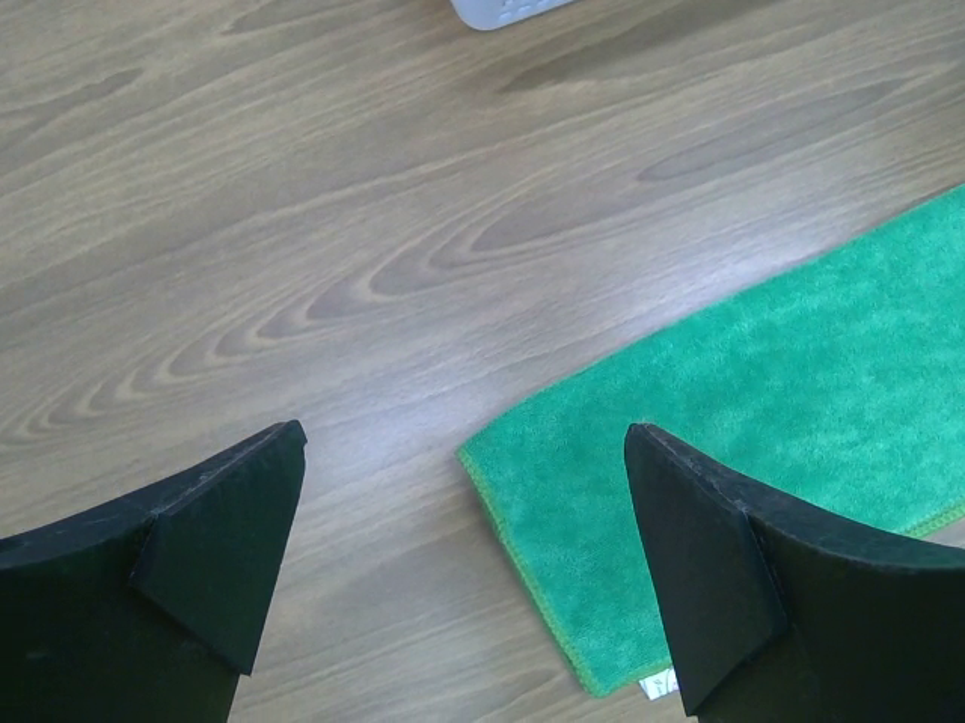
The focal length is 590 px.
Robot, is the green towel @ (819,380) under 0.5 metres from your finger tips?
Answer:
yes
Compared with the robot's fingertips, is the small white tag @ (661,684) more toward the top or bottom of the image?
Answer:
The small white tag @ (661,684) is closer to the bottom edge than the robot's fingertips.
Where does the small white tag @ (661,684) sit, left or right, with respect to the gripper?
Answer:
Confirmed: right.
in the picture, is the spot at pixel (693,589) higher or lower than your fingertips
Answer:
In the picture, the spot at pixel (693,589) appears lower than the fingertips.
